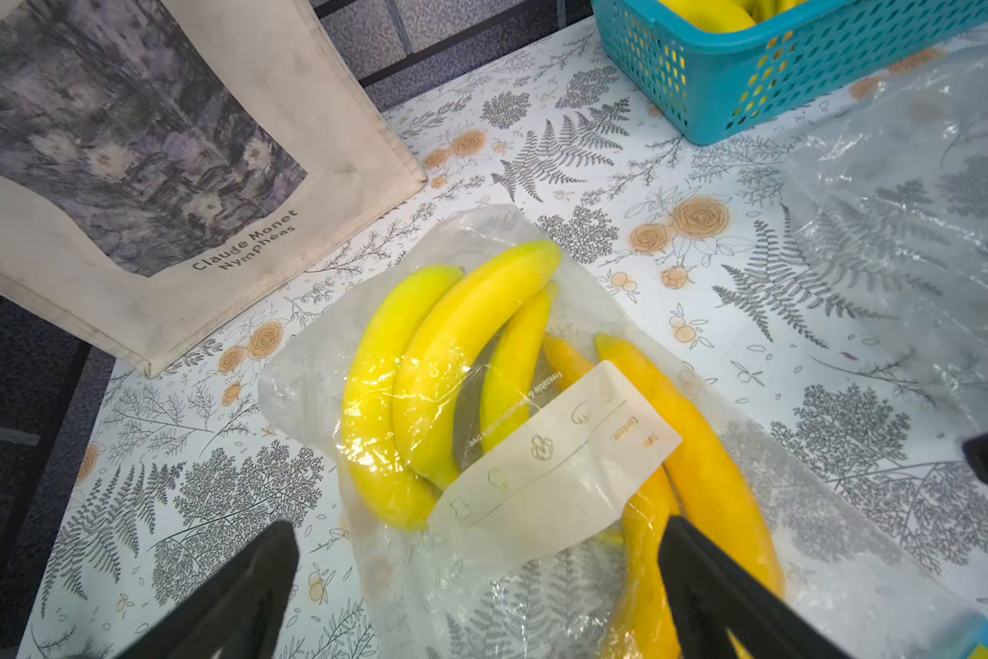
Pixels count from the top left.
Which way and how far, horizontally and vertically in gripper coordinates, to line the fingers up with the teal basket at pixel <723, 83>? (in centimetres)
Right: 18 centimetres, up: 11 centimetres.
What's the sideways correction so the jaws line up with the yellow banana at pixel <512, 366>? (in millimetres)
Right: 23 millimetres.
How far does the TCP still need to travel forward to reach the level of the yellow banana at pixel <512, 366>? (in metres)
Around 0.11 metres.
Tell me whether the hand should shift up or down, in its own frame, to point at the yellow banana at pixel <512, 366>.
Down.
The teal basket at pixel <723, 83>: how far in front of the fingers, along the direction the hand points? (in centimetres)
Around 25 centimetres.
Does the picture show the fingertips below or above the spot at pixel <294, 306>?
Below.
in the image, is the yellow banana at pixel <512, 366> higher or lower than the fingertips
Higher.
